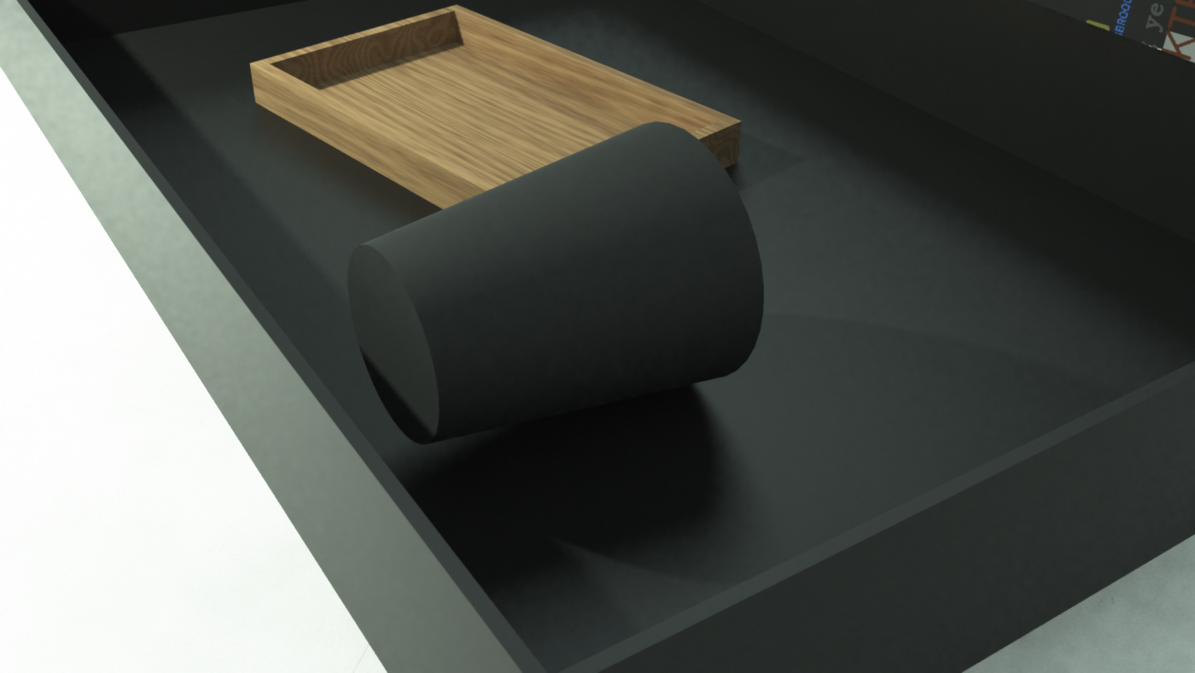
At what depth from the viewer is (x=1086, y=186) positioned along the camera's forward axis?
22.66 inches

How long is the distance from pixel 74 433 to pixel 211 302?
77 millimetres

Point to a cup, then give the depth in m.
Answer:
(562,289), 0.366 m

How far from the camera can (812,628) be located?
281 millimetres

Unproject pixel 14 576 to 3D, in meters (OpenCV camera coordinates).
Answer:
(-0.172, 0.071, 0.364)

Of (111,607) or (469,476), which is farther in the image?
(469,476)

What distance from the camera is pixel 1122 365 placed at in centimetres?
45.8

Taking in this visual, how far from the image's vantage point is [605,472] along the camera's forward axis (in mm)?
403

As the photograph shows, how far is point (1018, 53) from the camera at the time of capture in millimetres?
586

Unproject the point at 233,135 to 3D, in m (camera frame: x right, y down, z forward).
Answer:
(-0.179, -0.099, 0.608)

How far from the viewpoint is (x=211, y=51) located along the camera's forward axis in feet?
2.292

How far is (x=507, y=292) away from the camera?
36.1 cm

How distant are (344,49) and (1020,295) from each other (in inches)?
14.61

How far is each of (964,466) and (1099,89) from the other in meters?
0.236

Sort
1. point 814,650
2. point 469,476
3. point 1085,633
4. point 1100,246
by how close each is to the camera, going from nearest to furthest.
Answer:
1. point 814,650
2. point 1085,633
3. point 469,476
4. point 1100,246

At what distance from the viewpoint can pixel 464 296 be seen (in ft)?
1.171

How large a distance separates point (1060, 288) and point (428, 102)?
0.324 metres

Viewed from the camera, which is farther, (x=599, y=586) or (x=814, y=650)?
(x=599, y=586)
